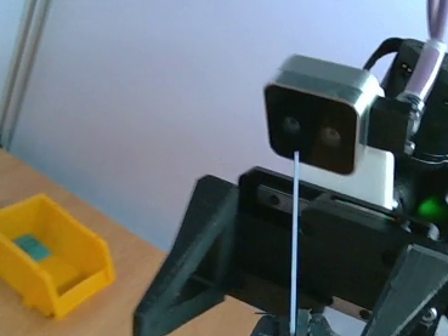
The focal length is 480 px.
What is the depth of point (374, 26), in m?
0.718
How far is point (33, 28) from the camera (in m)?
0.840
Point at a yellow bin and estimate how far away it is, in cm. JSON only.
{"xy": [52, 260], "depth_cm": 76.2}
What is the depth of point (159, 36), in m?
0.807
